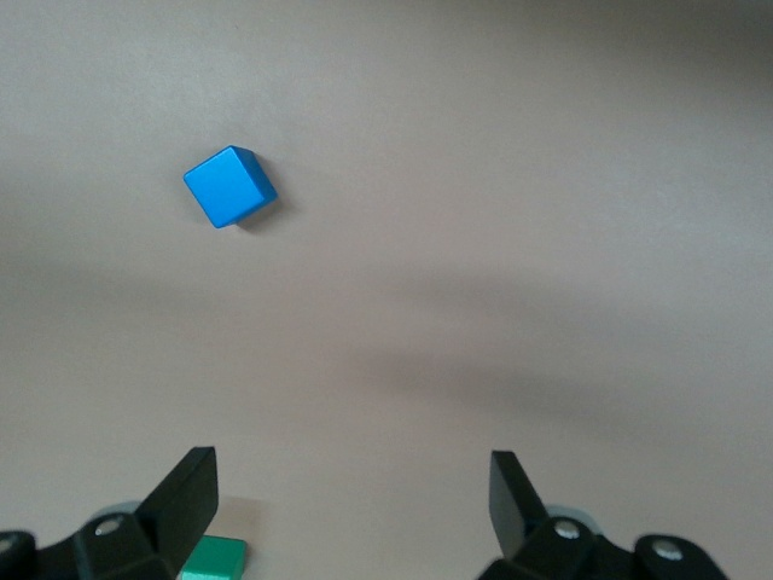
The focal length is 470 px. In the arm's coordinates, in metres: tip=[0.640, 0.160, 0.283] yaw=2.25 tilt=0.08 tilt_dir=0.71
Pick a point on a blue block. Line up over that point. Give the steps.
Blue block: pixel (230, 184)
Spot straight below the gripper: (374, 295)
Gap right in the image ≈ -0.114 m
Gap up in the image ≈ 0.105 m
Image right, in the arm's axes = (cos(yaw), sin(yaw)) = (cos(2.25), sin(2.25)) = (-0.628, 0.778)
Image up, in the arm's axes = (-sin(yaw), cos(yaw)) = (-0.778, -0.628)
Move = gap right · image right + gap up · image up = -0.114 · (-0.628, 0.778) + 0.105 · (-0.778, -0.628) = (-0.010, -0.155) m
Target = tip + move = (0.640, 0.160) + (-0.010, -0.155) = (0.630, 0.005) m
Length of the move = √((-0.010)² + (-0.155)²) = 0.155 m
Lined up already (within 0.02 m)? 0.155 ≥ 0.02, so no
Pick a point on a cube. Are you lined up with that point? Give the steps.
Cube: pixel (215, 558)
Spot straight below the gripper: (374, 295)
Gap right in the image ≈ -0.170 m
Gap up in the image ≈ -0.271 m
Image right, in the arm's axes = (cos(yaw), sin(yaw)) = (cos(2.25), sin(2.25)) = (-0.628, 0.778)
Image up, in the arm's axes = (-sin(yaw), cos(yaw)) = (-0.778, -0.628)
Move = gap right · image right + gap up · image up = -0.170 · (-0.628, 0.778) + (-0.271) · (-0.778, -0.628) = (0.318, 0.038) m
Target = tip + move = (0.640, 0.160) + (0.318, 0.038) = (0.958, 0.198) m
Length of the move = √(0.318² + 0.038²) = 0.320 m
Lined up (within 0.02 m)? 0.320 ≥ 0.02, so no
